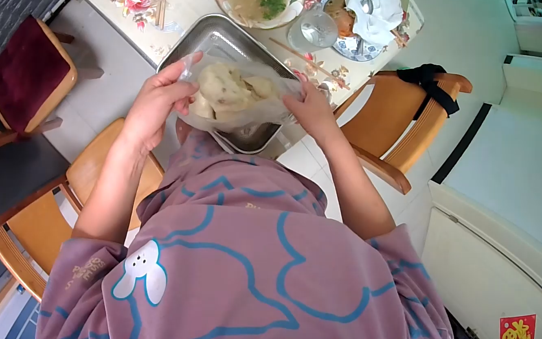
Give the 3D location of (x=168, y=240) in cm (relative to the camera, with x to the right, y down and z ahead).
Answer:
(-9.2, 6.4, 20.5)

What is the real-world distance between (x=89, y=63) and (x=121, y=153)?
3.866ft

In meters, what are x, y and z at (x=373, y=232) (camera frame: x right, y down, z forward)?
(0.162, 0.095, 0.358)

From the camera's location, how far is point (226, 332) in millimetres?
144

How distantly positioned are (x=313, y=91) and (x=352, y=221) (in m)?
0.225

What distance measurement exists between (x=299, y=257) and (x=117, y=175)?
235 millimetres

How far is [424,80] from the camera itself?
0.571 m

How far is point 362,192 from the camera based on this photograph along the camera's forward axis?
363 millimetres

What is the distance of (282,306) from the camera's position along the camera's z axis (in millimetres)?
169

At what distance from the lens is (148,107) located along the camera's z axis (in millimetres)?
270

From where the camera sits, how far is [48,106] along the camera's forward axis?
648 mm

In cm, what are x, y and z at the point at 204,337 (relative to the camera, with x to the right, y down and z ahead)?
(-4.1, 11.5, 13.8)

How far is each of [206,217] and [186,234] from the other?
0.110 feet

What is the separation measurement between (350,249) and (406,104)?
24.73 inches

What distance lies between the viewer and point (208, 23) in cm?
44.3

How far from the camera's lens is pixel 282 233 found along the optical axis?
24.7 cm

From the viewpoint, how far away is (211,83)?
0.387 meters
